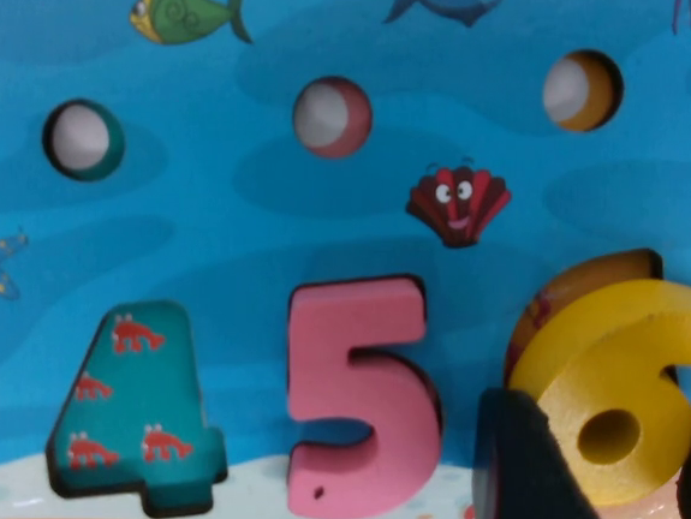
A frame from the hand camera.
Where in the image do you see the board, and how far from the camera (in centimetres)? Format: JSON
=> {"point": [250, 208], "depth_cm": 12.0}
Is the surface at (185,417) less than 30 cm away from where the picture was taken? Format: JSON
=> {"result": true}
